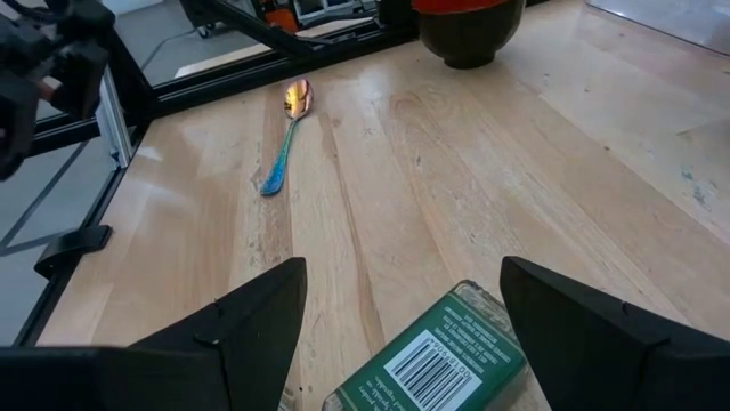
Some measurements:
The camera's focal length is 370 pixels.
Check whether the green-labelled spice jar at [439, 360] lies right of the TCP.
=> yes
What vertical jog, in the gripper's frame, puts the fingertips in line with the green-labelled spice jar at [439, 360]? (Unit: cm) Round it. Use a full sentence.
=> To bring the jaws onto the green-labelled spice jar at [439, 360] vertically in the wrist view, the gripper should travel 5 cm down.
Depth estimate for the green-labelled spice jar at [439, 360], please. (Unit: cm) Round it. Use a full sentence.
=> In camera coordinates, the green-labelled spice jar at [439, 360] has a depth of 14 cm.
